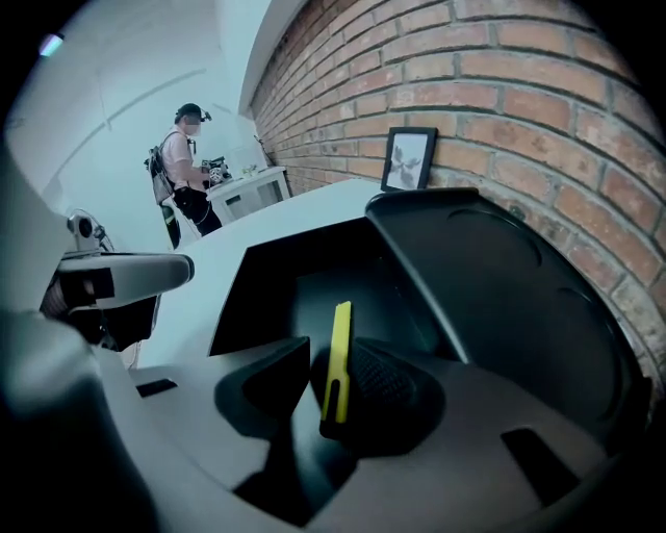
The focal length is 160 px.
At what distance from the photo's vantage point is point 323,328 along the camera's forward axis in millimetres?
129

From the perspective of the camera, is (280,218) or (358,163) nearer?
(280,218)

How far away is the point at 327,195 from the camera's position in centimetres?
39.9

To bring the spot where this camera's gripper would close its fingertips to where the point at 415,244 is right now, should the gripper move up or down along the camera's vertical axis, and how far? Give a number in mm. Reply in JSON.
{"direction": "up", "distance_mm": 66}

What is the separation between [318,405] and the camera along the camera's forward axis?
3.35 inches

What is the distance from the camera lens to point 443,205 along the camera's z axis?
0.13 m

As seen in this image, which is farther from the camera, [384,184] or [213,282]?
[384,184]

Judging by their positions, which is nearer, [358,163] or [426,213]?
[426,213]

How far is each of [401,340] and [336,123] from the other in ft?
2.02

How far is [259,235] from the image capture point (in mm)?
291

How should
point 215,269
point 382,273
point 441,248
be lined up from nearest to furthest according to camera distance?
point 441,248 < point 382,273 < point 215,269

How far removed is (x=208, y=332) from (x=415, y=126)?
0.50 m

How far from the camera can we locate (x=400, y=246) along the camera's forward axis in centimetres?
9.4

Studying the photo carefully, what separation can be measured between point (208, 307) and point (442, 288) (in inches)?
10.04

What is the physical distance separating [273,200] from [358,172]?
5.411 ft

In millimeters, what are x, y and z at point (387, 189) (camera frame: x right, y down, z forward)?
(129, -179, 347)

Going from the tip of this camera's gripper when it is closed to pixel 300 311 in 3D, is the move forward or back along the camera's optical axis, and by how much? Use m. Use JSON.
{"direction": "forward", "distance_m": 0.038}

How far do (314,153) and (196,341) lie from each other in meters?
0.78

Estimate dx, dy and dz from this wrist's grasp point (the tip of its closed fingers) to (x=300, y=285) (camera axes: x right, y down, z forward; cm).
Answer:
(-3.1, -2.9, 6.2)

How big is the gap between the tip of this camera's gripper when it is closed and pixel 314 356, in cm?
2.2

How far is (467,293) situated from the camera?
0.06 m

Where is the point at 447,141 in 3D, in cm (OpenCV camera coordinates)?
(21.4, -23.2, 21.0)

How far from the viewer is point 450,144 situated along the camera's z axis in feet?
0.69

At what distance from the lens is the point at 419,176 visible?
0.27 m

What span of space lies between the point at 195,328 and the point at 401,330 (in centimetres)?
23.8

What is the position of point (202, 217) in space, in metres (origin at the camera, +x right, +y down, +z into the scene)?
(-1.132, -0.402, 1.081)

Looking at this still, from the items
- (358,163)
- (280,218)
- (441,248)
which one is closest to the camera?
(441,248)
